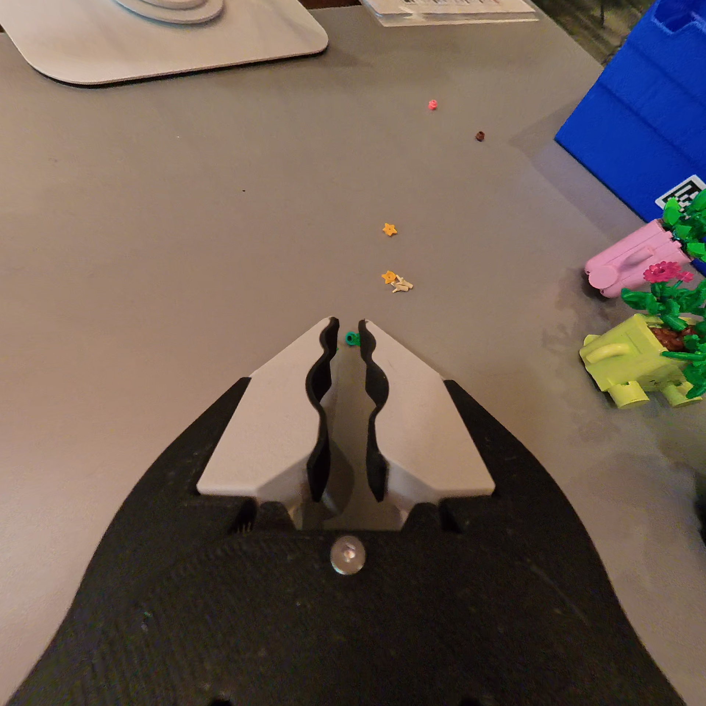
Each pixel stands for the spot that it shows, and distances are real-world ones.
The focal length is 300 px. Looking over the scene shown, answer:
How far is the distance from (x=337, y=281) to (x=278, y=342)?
55mm

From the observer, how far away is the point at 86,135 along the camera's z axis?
0.177 m

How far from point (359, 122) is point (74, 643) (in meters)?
0.310

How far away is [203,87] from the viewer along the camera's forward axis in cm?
21.4

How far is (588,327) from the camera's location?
0.227 meters

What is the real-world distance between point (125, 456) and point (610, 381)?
10.84 inches

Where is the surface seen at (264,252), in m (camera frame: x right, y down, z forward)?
(-0.054, -0.061, 0.180)

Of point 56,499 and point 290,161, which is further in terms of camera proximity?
point 290,161

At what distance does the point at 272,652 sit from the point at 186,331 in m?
0.145

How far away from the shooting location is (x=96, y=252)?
0.155 meters

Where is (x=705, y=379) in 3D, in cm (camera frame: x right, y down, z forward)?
(18.6, 1.4, 15.6)

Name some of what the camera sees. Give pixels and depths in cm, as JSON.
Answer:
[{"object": "pink brick pot", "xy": [634, 260], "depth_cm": 19.9}, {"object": "pink stud", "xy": [432, 104], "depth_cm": 27.3}, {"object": "brown stud", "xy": [480, 136], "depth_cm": 27.4}, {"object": "grey table", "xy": [191, 229], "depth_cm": 17.3}, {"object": "lime pot", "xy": [626, 359], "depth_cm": 18.4}, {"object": "blue bin", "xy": [649, 107], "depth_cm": 24.8}]

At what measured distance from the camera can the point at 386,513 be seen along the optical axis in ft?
0.480

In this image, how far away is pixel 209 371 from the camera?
149mm

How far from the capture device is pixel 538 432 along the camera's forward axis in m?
0.184

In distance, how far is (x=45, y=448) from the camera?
122mm

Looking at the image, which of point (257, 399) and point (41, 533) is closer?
point (257, 399)

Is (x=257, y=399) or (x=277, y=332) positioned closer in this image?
(x=257, y=399)
